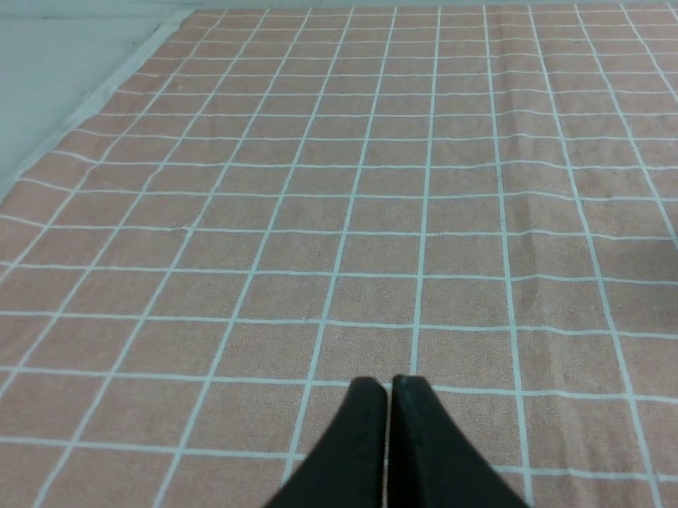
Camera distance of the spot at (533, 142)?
17.7 inches
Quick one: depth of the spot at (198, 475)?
10.2 inches
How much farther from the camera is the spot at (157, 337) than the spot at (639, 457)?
3.1 inches
